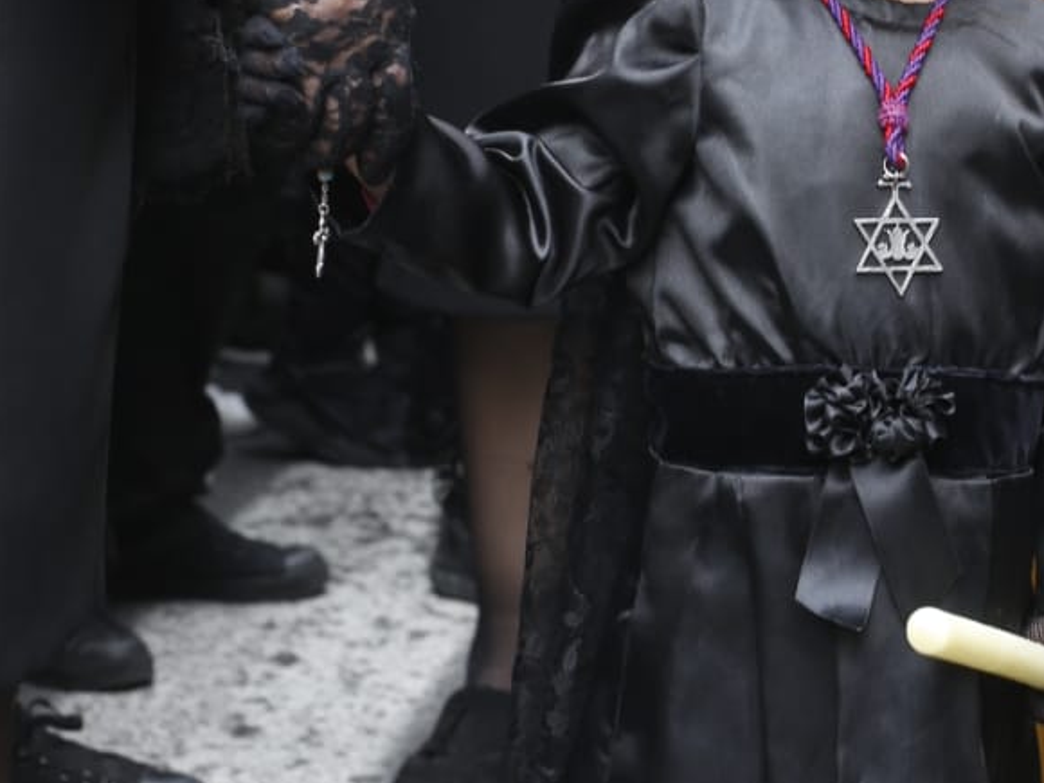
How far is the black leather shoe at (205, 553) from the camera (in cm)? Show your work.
Opposite edges: (109, 560), (327, 563)
Actual size across the line of sight ~ 30.7 cm
Size in the image = sqrt((327 - 109)**2 + (563 - 560)**2) = 218 px
Focal length ~ 3430 px
Depth = focal length * actual size / size in the image = 3430 * 30.7 / 218 = 483.0 cm
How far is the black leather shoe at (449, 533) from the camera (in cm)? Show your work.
Opposite edges: (455, 461), (467, 605)
Actual size across the line of sight ~ 20.1 cm
Size in the image = sqrt((467 - 455)**2 + (605 - 461)**2) = 144 px
Depth = focal length * actual size / size in the image = 3430 * 20.1 / 144 = 478.8 cm
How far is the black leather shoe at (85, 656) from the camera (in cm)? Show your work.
Opposite edges: (30, 677), (154, 677)
Actual size across the line of sight ~ 15.9 cm
Size in the image = 154 - 30 = 124 px
Depth = focal length * actual size / size in the image = 3430 * 15.9 / 124 = 439.8 cm
